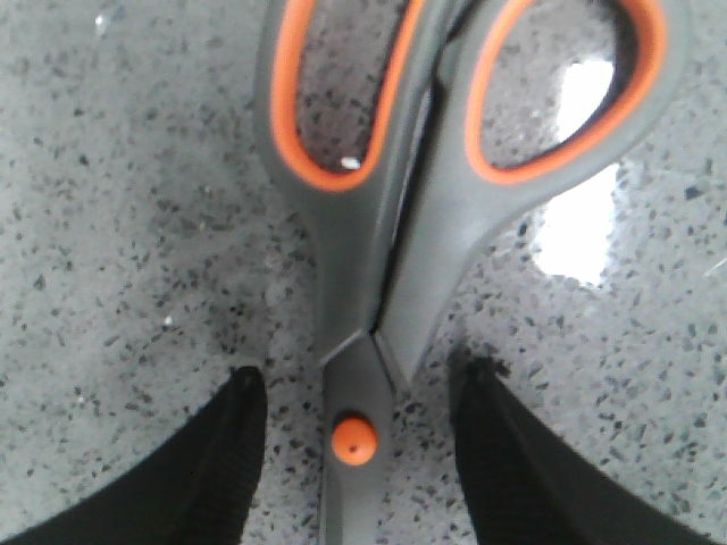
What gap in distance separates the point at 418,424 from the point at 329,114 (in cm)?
7.3

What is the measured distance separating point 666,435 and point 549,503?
6.8cm

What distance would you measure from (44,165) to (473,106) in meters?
0.099

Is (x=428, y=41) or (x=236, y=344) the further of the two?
(x=236, y=344)

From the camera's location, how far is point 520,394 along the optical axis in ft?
0.412

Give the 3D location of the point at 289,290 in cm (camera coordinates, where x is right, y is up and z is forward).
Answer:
(-1.7, -0.9, 13.0)

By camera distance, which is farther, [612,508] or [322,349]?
[322,349]

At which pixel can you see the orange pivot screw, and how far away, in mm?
(354,438), 124 mm

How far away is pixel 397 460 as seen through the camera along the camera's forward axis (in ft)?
0.433

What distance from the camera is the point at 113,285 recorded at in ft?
0.441

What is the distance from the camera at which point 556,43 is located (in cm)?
11.4

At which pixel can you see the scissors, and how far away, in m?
[386,227], 0.117 m

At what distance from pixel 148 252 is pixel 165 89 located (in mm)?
38

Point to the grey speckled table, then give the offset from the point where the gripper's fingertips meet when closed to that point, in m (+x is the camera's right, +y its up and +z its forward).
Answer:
(138, 227), offset (-0.052, 0.038, 0.015)

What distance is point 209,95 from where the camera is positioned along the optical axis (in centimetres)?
12.5

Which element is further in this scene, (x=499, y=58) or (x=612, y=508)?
(x=499, y=58)

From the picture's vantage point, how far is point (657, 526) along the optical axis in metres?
0.066

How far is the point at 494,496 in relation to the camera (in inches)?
3.64

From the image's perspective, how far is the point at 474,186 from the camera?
112mm

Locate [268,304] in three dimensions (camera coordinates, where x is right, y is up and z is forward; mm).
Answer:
(-22, -13, 131)
